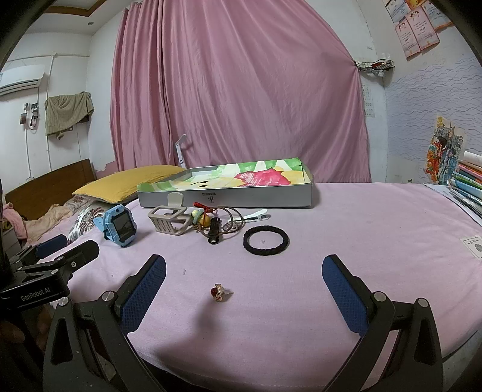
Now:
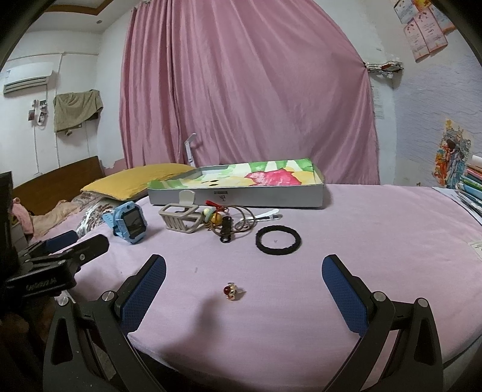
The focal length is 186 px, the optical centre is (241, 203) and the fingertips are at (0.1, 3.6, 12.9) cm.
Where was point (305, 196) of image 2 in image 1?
[294, 195]
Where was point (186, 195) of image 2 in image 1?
[175, 197]
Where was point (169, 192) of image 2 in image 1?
[158, 194]
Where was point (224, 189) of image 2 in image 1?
[212, 190]
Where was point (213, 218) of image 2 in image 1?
[201, 220]
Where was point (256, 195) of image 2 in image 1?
[245, 196]
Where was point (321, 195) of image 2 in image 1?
[309, 195]
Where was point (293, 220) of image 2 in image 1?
[283, 220]
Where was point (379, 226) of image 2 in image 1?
[371, 225]
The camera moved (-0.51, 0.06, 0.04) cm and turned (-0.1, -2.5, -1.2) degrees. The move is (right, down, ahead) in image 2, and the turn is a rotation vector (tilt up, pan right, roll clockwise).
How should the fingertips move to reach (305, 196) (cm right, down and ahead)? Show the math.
Match in image 1: (294, 195)
Lens distortion: small
With the camera's turn undone = (294, 195) rotated by (0.1, 2.5, 1.2) degrees = (303, 196)
Disparity in x = 303 − 305 = -2 px, too small to triangulate
Depth ≈ 27.1 cm
Right of the camera ≈ 9.6 cm
Down from the camera ≈ -1.1 cm
Offset = (right, down, depth) − fingertips = (9.6, -1.1, 27.1) − (0.1, 3.6, 12.9) = (9.5, -4.7, 14.2) cm
Would closing now pinch that exact spot? no
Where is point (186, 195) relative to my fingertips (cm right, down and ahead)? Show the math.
Match in image 1: (175, 197)
Lens distortion: small
With the camera's turn undone = (175, 197) rotated by (0.1, 2.5, 1.2) degrees = (184, 195)
Disparity in x = 184 − 186 = -2 px, too small to triangulate
Depth ≈ 29.3 cm
Right of the camera ≈ -9.0 cm
Down from the camera ≈ -1.3 cm
Offset = (right, down, depth) − fingertips = (-9.0, -1.3, 29.3) − (0.1, 3.6, 12.9) = (-9.1, -4.9, 16.4) cm
Would closing now pinch that exact spot? no
